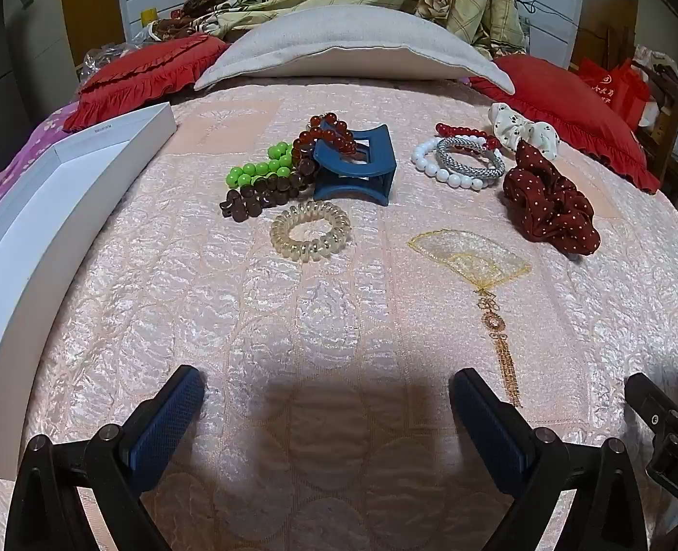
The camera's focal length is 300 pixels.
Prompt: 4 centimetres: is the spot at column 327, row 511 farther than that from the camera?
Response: yes

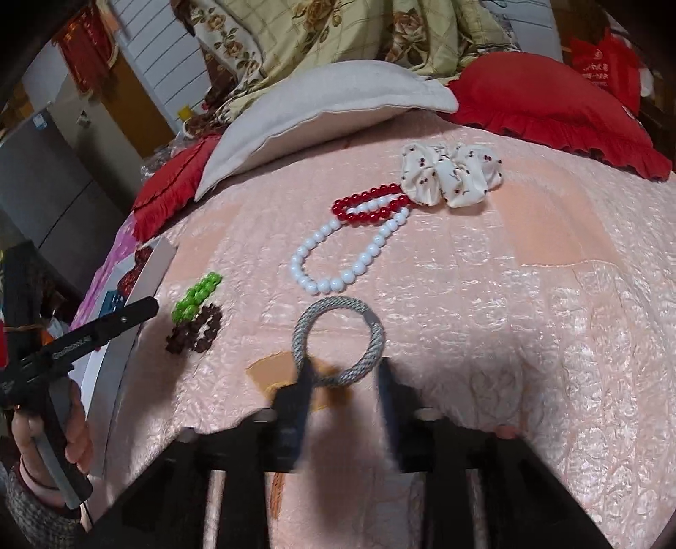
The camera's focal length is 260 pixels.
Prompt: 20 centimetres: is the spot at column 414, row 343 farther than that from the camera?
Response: no

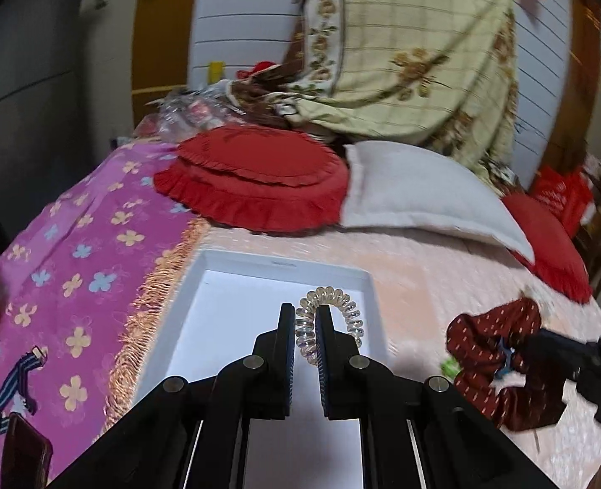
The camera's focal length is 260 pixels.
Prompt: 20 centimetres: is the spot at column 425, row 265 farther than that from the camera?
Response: yes

